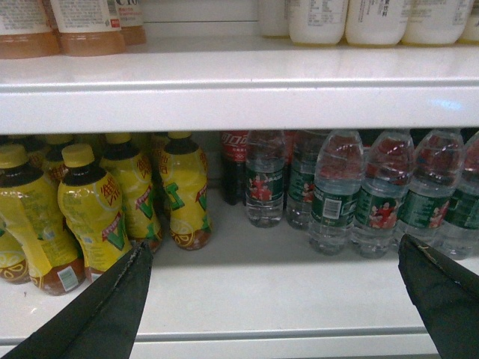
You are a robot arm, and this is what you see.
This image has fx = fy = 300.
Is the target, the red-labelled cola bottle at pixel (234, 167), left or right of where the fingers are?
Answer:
left
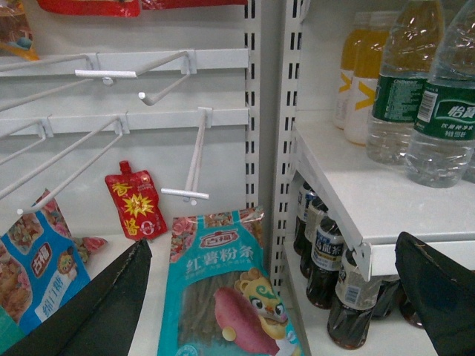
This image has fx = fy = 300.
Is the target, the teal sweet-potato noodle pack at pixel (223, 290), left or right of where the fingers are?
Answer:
left
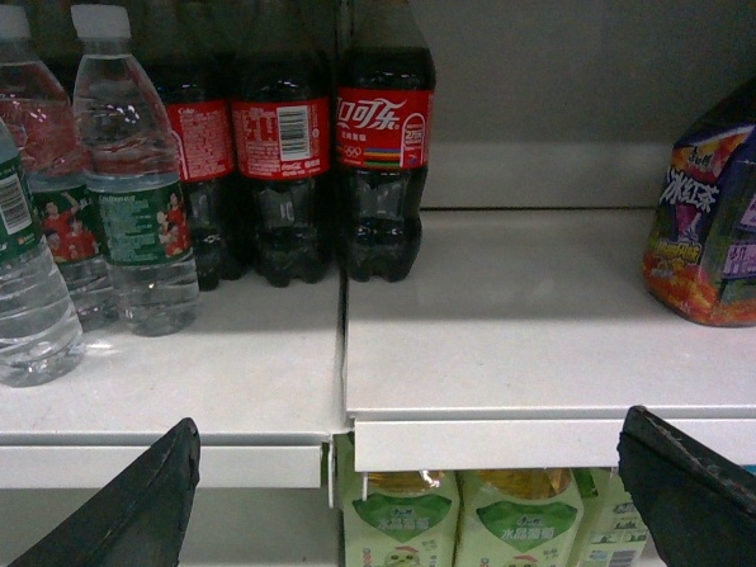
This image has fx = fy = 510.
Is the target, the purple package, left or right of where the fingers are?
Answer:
right
